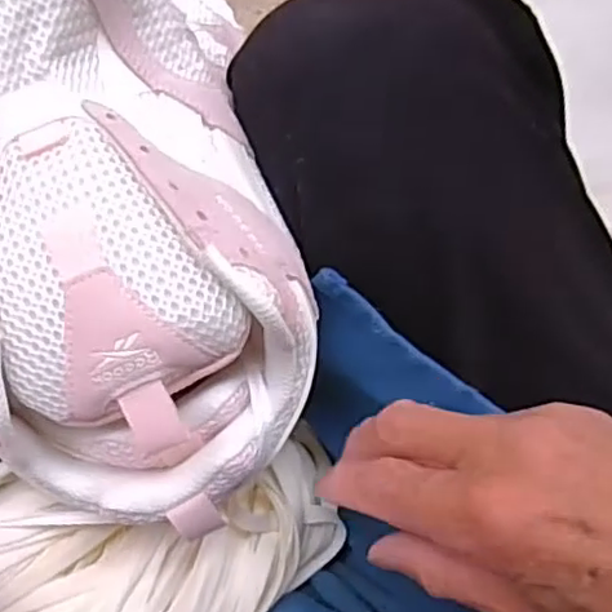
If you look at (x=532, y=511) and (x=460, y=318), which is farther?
(x=460, y=318)

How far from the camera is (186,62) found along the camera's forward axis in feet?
0.958

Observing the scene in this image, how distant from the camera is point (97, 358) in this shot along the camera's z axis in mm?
229

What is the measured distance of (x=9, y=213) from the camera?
237 mm

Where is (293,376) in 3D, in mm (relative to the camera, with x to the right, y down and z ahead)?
(-6, 24, 265)

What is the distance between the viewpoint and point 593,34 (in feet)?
2.460

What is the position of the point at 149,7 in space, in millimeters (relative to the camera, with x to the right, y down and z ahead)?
(-58, -108, 279)

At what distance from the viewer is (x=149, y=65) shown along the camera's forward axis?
11.00 inches

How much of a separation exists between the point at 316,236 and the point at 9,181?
11.4 centimetres

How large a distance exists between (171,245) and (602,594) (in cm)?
15.5

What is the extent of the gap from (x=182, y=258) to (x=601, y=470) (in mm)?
134

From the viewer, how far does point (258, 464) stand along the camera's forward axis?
0.874 feet

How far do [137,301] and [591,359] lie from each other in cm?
17.3

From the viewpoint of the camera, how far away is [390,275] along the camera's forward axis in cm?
28.7

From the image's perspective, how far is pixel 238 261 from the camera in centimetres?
23.5

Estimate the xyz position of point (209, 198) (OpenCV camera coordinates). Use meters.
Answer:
(-0.033, -0.035, 0.252)

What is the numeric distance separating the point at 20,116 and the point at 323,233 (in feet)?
0.380

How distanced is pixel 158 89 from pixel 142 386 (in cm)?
11.2

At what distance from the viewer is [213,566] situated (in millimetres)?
309
